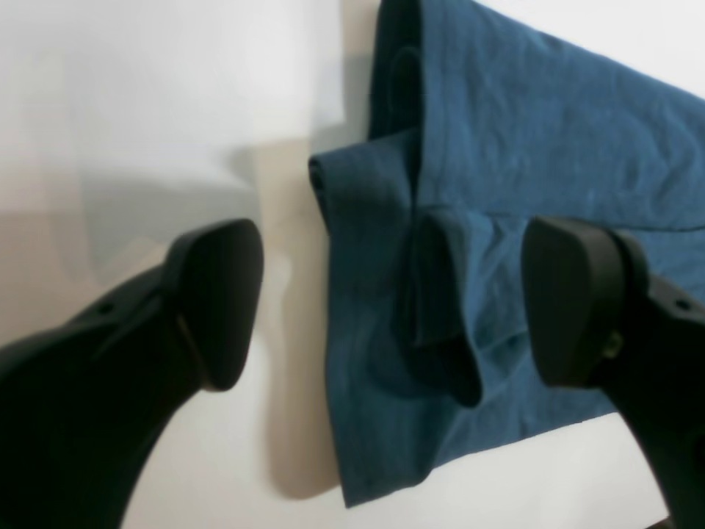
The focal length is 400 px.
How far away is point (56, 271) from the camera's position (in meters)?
0.109

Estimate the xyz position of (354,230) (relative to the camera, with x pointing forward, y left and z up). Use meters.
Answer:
(0.125, -0.001, 0.011)

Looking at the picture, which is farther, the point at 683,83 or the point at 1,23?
the point at 683,83

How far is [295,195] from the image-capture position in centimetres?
12.7

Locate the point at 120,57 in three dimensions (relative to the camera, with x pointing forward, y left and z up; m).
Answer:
(0.110, 0.058, 0.053)

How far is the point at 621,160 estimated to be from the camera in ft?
0.531

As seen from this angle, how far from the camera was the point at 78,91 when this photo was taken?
10.7 centimetres

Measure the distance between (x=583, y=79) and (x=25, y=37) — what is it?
0.588 feet

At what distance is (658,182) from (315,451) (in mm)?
183

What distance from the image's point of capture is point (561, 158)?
14.9 cm

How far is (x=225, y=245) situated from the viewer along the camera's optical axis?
8.9 centimetres

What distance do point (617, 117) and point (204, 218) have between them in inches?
6.81

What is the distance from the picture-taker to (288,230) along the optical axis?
127mm

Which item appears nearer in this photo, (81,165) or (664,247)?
(81,165)

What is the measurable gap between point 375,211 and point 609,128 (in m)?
0.120

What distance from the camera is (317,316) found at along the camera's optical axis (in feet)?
0.433

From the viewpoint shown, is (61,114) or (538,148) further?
(538,148)

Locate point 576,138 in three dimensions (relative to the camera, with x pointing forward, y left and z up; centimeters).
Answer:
(15.4, -9.2, 5.2)

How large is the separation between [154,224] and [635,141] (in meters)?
0.195

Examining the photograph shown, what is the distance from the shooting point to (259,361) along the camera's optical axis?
0.126 metres

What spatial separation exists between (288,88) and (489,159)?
71 millimetres
